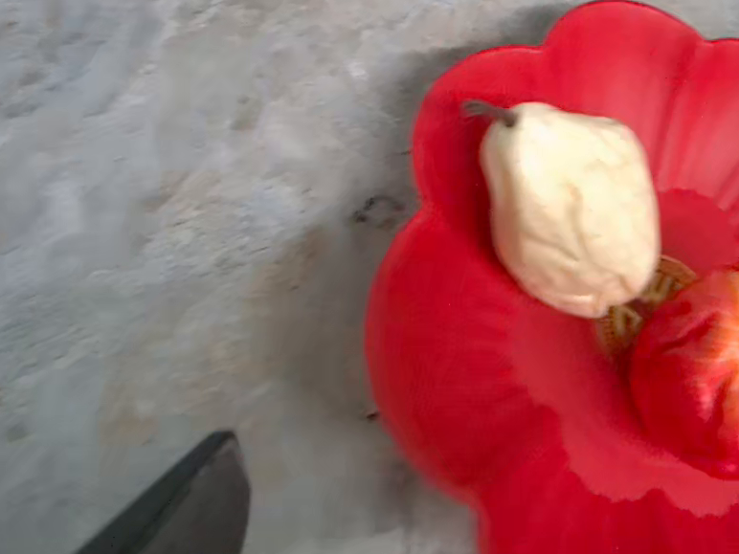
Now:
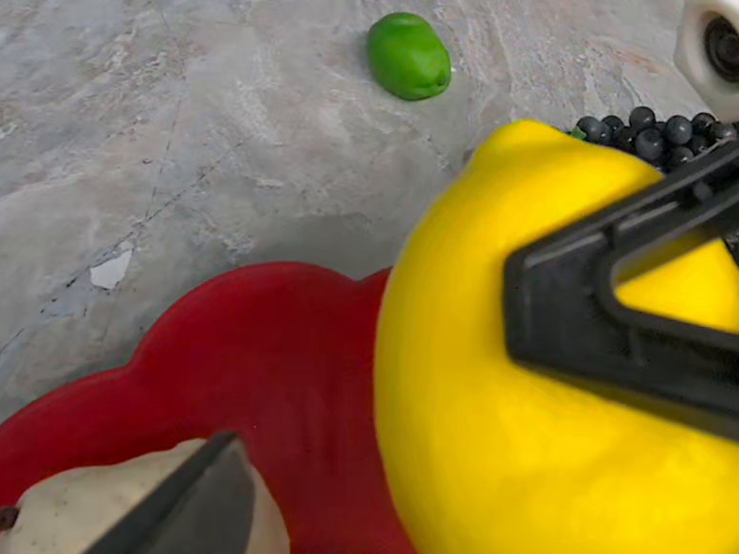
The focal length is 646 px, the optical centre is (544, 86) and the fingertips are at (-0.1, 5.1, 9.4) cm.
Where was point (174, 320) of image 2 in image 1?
[571, 22]
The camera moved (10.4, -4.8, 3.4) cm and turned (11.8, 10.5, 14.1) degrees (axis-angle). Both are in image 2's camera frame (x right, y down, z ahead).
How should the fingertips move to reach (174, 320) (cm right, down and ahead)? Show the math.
In image 1: (571, 22)
Lens distortion: small
Corrected for the turn = (571, 22) rotated by (-11.8, -10.5, -14.1) degrees = (453, 165)
Shift in x = 453 − 174 = 279 px
Pixels from centre = 453 − 544 = -91 px
Depth = (focal length × move right − pixels from centre × move ahead) ÷ shift = (646 × 10.4 − (-91) × 3.4) ÷ 279 = (6718.4 − (-309.4)) ÷ 279 = 7027.8 ÷ 279 = 25.2 cm
Right of the camera ≈ -14.4 cm
Down from the camera ≈ 8.5 cm
From the fingertips = (right, down, depth) − fingertips = (-14.4, 8.5, 25.2) − (-0.1, 5.1, 9.4) = (-14.3, 3.4, 15.8) cm
Between the fingers? no
